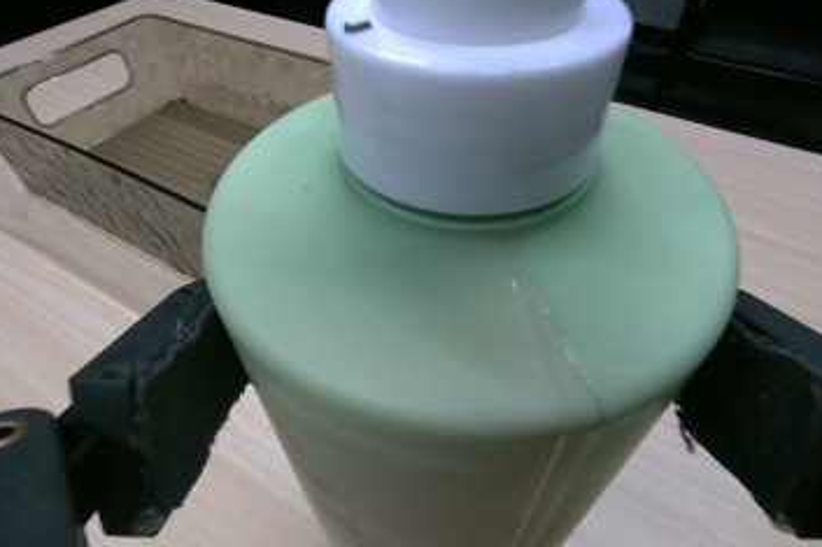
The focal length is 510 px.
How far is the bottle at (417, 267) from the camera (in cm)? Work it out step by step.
True size ≈ 7.1 cm
Endpoints: (206, 267), (737, 267)
Size in pixels = 737 − 206 = 531 px
Depth = focal length × true size / size in pixels = 510 × 7.1 / 531 = 6.8 cm
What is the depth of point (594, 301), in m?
0.060
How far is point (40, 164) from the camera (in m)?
0.321
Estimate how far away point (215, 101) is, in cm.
43.0
